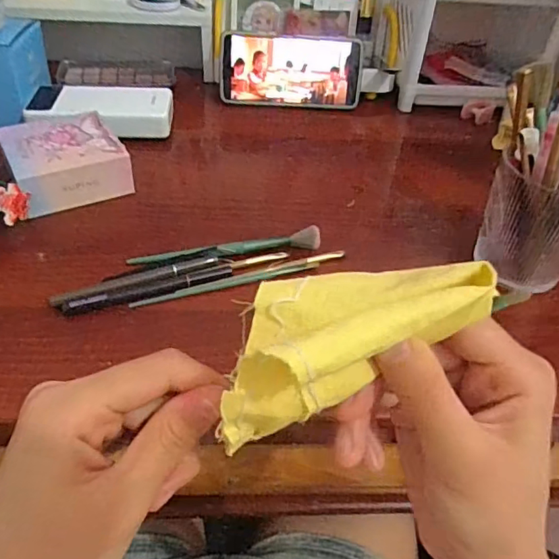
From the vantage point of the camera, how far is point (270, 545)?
50.6cm

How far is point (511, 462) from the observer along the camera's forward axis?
18.7 cm

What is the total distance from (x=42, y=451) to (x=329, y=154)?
585mm

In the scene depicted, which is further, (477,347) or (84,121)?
(84,121)

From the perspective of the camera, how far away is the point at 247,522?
0.586m

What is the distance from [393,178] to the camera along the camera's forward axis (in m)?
0.711

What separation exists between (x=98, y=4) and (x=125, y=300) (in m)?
0.494

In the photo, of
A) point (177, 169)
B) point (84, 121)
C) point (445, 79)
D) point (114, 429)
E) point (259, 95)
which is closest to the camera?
point (114, 429)

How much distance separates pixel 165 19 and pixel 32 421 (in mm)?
579

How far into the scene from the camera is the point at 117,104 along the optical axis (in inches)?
20.64

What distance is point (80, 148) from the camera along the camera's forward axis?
1.498ft

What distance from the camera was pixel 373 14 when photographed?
0.687 metres

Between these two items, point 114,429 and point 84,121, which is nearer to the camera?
point 114,429

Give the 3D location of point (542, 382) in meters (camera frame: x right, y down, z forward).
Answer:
(0.097, 0.038, 0.193)

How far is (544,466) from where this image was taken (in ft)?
0.646

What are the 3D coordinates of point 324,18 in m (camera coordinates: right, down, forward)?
(0.059, -0.344, 0.688)

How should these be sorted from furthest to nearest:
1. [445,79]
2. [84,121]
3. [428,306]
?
[445,79]
[84,121]
[428,306]

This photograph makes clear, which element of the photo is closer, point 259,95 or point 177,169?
point 177,169

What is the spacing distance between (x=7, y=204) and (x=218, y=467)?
0.870 ft

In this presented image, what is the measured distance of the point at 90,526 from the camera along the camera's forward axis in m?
0.176

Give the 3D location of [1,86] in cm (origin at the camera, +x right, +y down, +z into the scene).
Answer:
(-27.5, -19.1, 51.5)

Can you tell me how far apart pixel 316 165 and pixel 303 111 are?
0.247 feet

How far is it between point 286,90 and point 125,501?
54.0 cm
